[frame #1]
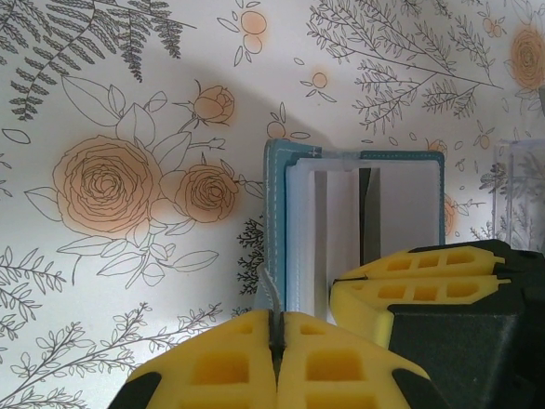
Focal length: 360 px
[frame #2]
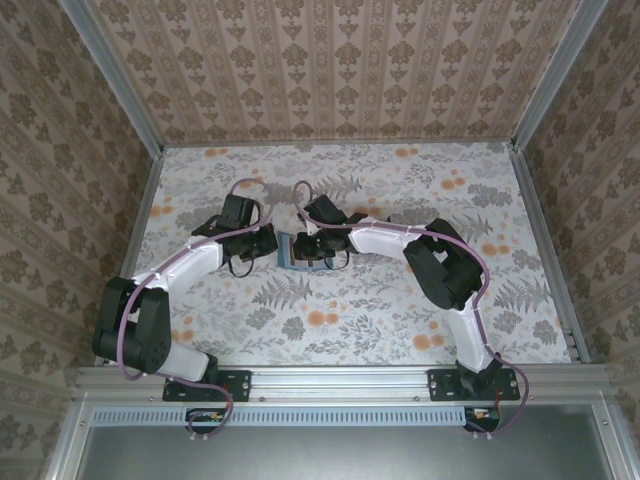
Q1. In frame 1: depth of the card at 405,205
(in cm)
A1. 19.6 cm.

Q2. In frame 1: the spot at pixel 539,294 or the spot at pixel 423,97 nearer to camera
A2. The spot at pixel 539,294.

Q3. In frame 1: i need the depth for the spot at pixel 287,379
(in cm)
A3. 6.1 cm.

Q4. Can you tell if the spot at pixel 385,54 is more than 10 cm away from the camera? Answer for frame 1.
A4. Yes.

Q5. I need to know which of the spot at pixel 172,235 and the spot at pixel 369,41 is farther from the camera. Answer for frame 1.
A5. The spot at pixel 369,41.

